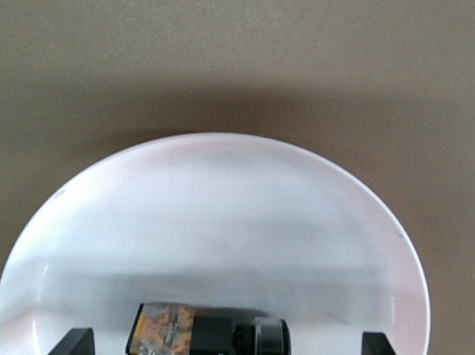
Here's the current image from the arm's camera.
Operator: what sideways move puts the gripper in line with the plate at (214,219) (centimeters)? Number only. Positive means right.
Robot: -1.0
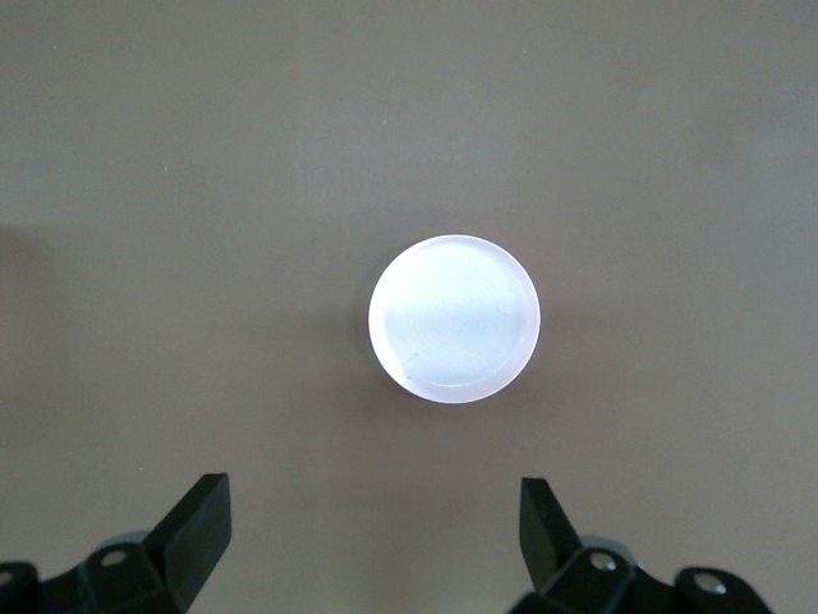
Operator: what sideways move puts the gripper in line with the plate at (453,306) (centimeters)? Number only. Use signs: + is right.
Robot: 6.0
